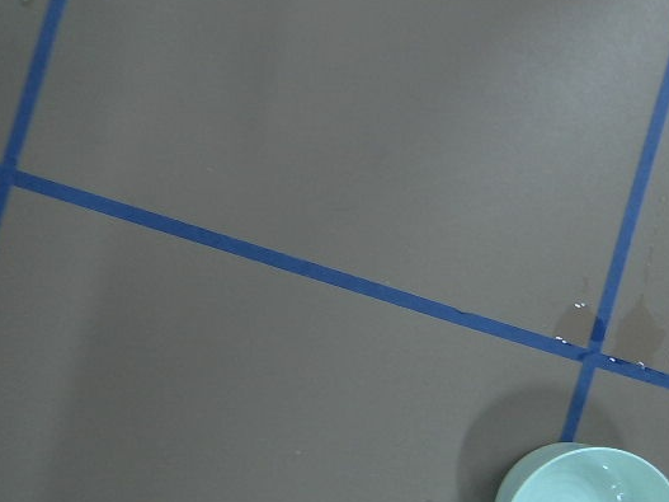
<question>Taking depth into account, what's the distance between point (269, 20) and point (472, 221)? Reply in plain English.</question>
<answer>Somewhere around 18.8cm.</answer>
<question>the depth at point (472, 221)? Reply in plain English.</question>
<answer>It's roughly 39.7cm from the lens.</answer>
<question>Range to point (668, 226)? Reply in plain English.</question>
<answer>The depth is 40.5cm.</answer>
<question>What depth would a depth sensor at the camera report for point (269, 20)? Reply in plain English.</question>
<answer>About 38.8cm.</answer>
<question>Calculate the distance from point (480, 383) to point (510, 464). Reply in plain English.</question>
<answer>Looks like 6.0cm.</answer>
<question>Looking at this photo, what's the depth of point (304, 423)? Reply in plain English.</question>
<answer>About 39.0cm.</answer>
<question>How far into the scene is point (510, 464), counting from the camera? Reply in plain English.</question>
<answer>Roughly 39.8cm from the viewpoint.</answer>
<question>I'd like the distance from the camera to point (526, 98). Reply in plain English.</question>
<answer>Approximately 39.9cm.</answer>
